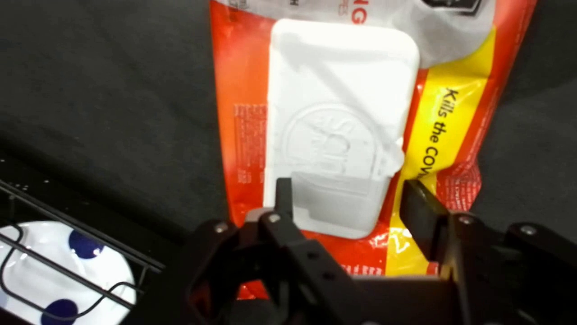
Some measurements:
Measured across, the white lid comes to 66 millimetres.
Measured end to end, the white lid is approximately 108 millimetres.
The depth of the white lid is 150 millimetres.
